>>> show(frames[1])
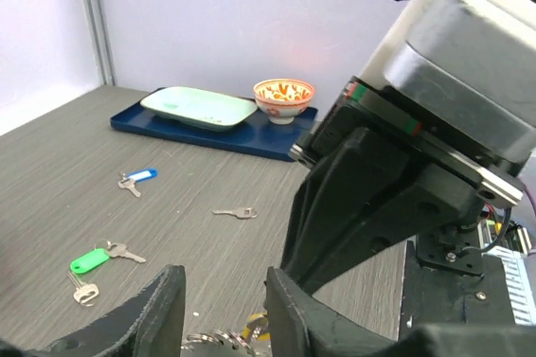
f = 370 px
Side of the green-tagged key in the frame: left.
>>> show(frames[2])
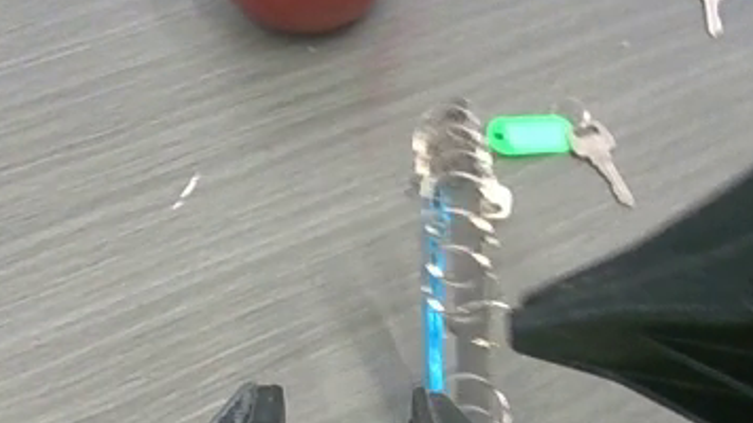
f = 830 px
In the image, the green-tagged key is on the right.
